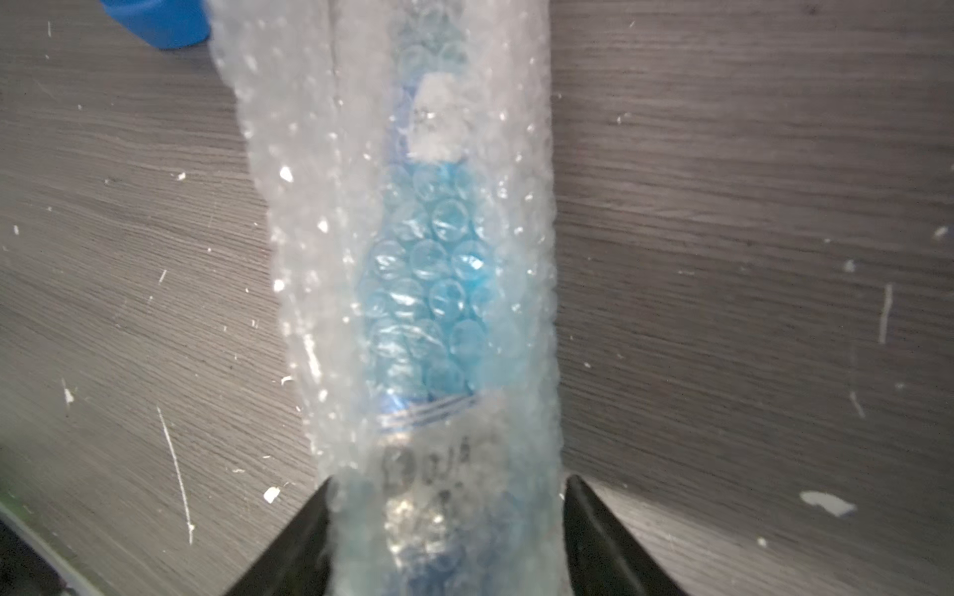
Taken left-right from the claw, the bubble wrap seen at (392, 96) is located two centimetres to the left.
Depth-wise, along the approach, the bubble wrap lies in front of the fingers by four centimetres.
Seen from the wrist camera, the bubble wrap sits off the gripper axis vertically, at nine centimetres up.
